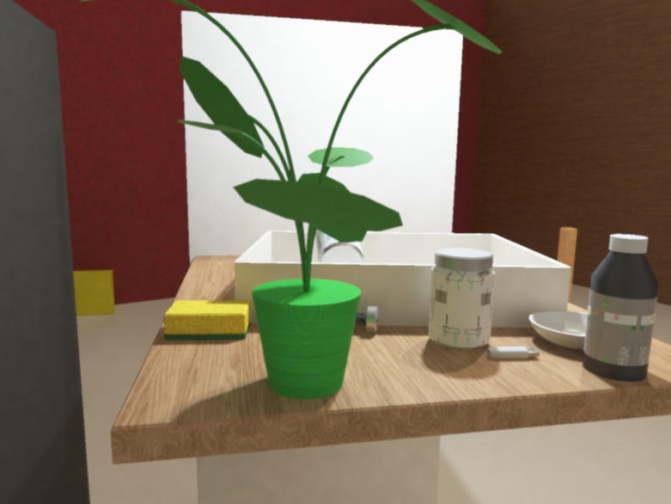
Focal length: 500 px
What distance is the jar @ (461, 298) from the camera at in mm? Return JSON. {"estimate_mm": 514}
Depth estimate for the spot at pixel (616, 259), please. Report lengths in mm. Return JSON. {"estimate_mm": 458}
Depth estimate for the plug @ (511, 353), please. Report lengths in mm. Return JSON. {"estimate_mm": 505}
What depth would a depth sensor at the camera report for the bottle @ (621, 312) in mm? Return JSON. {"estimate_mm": 450}
Between the spot at pixel (445, 280) and the spot at pixel (259, 278), which is at greater depth? Return JSON. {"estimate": "spot at pixel (259, 278)"}
Please identify which of the sponge @ (207, 320) and the spot at pixel (9, 199) is nearest the camera. Return JSON. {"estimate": "sponge @ (207, 320)"}
Depth of the spot at pixel (273, 349) from the viewer in mm? Return JSON. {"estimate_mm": 408}
